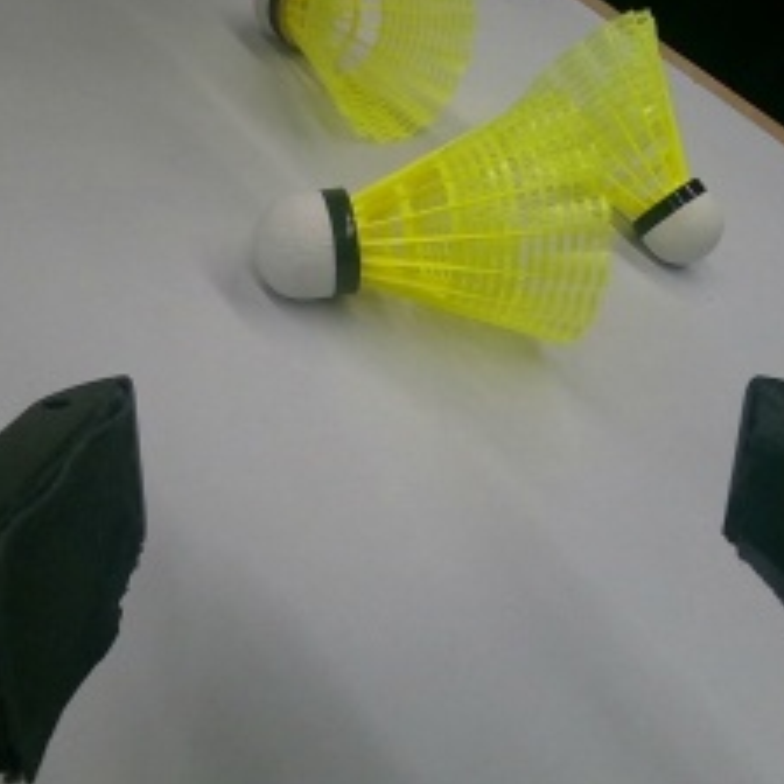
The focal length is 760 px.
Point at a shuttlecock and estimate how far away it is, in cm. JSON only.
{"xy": [344, 15], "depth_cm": 26.3}
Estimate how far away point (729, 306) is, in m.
0.266
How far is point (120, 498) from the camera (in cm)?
8.8
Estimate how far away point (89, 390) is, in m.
0.091
